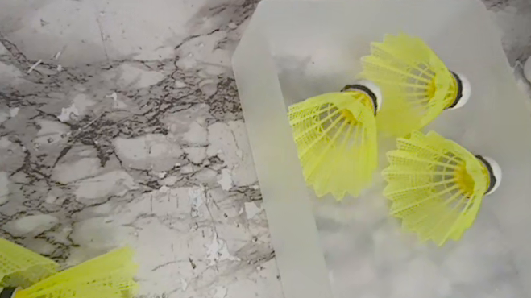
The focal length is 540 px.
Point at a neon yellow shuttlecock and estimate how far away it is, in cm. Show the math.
Location: (438, 181)
Opposite edges: (404, 226), (460, 145)
Size in pixels = sqrt((460 - 404)^2 + (226 - 145)^2) = 98 px
Physical size: about 5.8 cm
Depth = focal length * physical size / size in pixels = 540 * 5.8 / 98 = 32.0 cm
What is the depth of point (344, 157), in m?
0.328
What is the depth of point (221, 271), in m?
0.310
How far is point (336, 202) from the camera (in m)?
0.347
